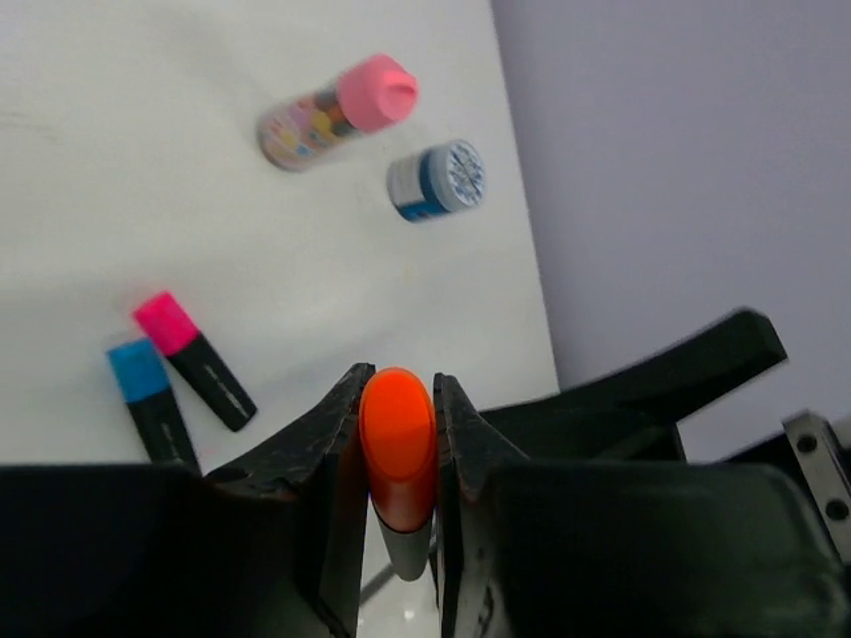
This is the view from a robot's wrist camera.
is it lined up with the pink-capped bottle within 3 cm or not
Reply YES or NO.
NO
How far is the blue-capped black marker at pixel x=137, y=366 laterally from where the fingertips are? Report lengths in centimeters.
left by 16.3
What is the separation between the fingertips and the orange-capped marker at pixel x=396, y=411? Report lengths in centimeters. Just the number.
4.9
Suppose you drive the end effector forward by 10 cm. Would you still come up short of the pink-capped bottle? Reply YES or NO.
YES
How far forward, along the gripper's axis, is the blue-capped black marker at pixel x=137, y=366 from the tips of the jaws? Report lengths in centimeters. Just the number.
8.9
